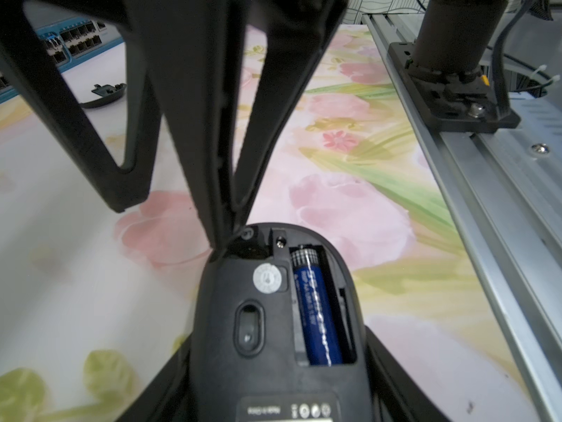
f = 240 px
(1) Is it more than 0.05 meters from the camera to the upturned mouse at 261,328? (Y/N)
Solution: Y
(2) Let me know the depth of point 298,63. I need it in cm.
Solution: 6.5 centimeters
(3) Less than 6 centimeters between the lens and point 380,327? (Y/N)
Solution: N
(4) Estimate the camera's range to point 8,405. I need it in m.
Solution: 0.087 meters
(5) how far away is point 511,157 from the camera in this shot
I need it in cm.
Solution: 17.3 centimeters
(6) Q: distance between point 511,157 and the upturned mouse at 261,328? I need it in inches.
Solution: 8.4 inches
